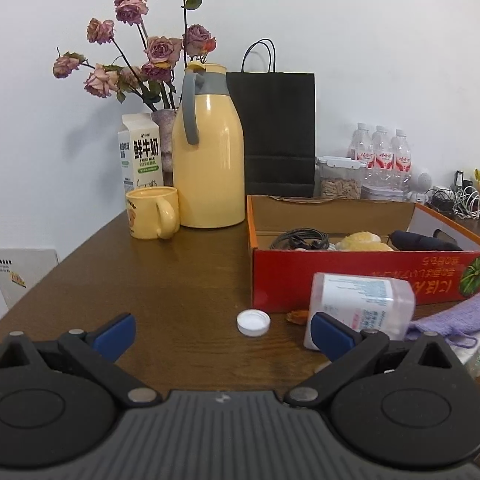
Would carrying the yellow mug to the tub @ <359, 307> move it farther from the camera or closer to the camera?
A: closer
B: farther
A
Is the yellow jug too wide to fit between gripper fingers opened all the way to 18 cm?
A: No
B: Yes
A
in the image, relative to the milk carton @ <141, 155>, is the tub @ <359, 307> left or right?
A: left
B: right
B
Relative to the milk carton @ <141, 155>, how far left/right, up/down and forward/back is the yellow jug @ <207, 163>, using the camera's directions?
A: right: 14.8 cm, up: 4.6 cm, back: 7.6 cm
B: right: 14.8 cm, down: 4.6 cm, back: 7.6 cm
C: left: 14.8 cm, up: 4.6 cm, back: 7.6 cm
D: left: 14.8 cm, down: 4.6 cm, back: 7.6 cm
B
quick one: does the yellow mug move right or left to get to the tub @ <359, 307>?
A: left
B: right
B
If the tub @ <359, 307> were slid to the milk carton @ <141, 155>, which way would it move in the image, down or up?
A: down
B: up
B
To get to the yellow mug, does the tub @ <359, 307> need to travel up or down in the frame?
A: down
B: up
B
